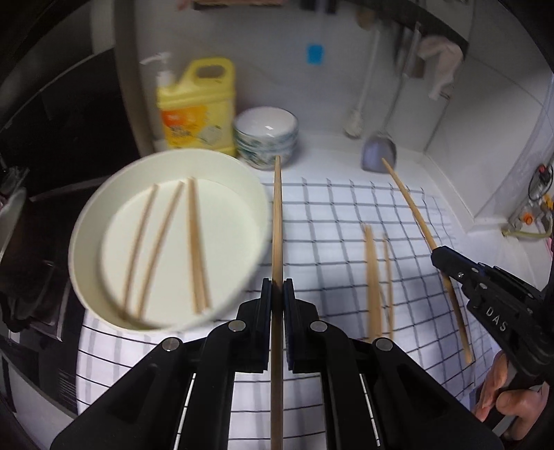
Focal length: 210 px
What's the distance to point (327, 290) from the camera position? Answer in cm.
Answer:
27.8
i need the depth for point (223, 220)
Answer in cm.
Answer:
30.4
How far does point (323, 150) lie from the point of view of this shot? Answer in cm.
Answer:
48.4
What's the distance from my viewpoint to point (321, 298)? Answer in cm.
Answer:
27.1
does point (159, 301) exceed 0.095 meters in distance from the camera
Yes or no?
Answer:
Yes
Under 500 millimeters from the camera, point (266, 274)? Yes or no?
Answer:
Yes
